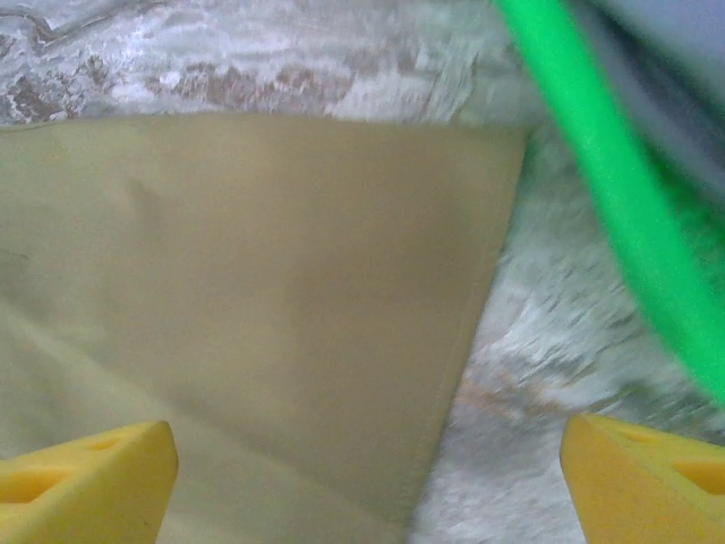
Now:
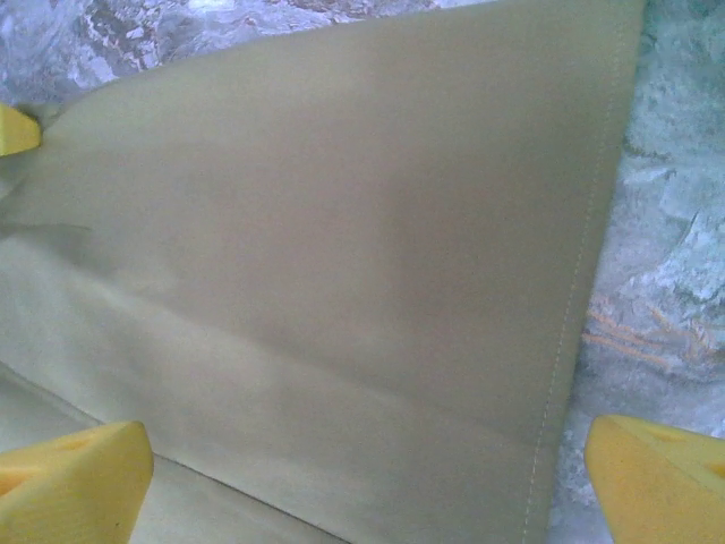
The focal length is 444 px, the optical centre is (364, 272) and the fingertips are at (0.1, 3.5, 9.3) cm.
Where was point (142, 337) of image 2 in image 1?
[63, 383]
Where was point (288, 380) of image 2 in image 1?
[194, 439]
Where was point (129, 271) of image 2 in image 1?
[57, 315]
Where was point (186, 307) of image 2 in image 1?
[106, 361]
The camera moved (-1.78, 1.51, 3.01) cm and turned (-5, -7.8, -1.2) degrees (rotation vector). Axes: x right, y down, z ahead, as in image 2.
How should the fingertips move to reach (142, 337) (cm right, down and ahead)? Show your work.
Match in image 1: (63, 383)
Lens distortion: too large to triangulate
Estimated depth ≈ 24.1 cm
Right of the camera ≈ -12.2 cm
Down from the camera ≈ 3.5 cm
From the fingertips = (right, down, depth) - fingertips = (-12.2, 3.5, 24.1) - (0.1, 3.5, 9.3) = (-12.3, 0.0, 14.8) cm
Between the fingers? no
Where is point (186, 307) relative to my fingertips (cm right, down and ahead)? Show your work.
Match in image 1: (106, 361)
Lens distortion: small
Corrected for the turn = (106, 361) rotated by (5, 7.8, 1.2) degrees = (183, 312)
Shift in y = 312 - 307 = 5 px, too small to triangulate
Estimated depth ≈ 23.3 cm
Right of the camera = (x - centre x) · depth / focal length = (186 - 364) · 23.3 / 444 = -9.3 cm
Down from the camera = (y - centre y) · depth / focal length = (307 - 272) · 23.3 / 444 = 1.8 cm
From the fingertips = (right, down, depth) - fingertips = (-9.3, 1.8, 23.3) - (0.1, 3.5, 9.3) = (-9.4, -1.7, 14.0) cm
Between the fingers? no
